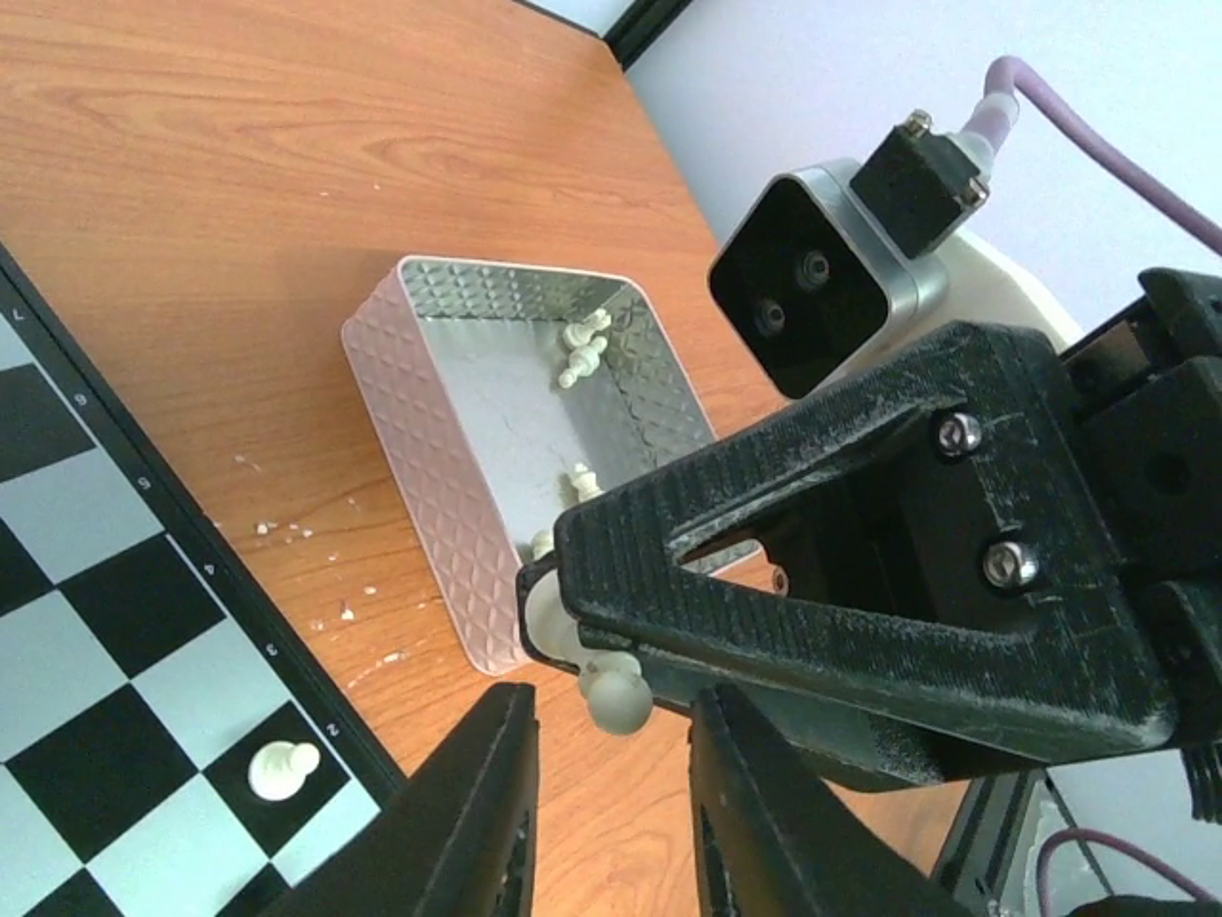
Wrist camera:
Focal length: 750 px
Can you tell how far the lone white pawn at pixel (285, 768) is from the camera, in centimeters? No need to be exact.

21

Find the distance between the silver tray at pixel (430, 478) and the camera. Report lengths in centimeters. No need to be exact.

30

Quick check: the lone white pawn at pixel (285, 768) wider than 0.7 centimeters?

Yes

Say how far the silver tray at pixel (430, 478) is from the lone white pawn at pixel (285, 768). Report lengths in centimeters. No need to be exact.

12

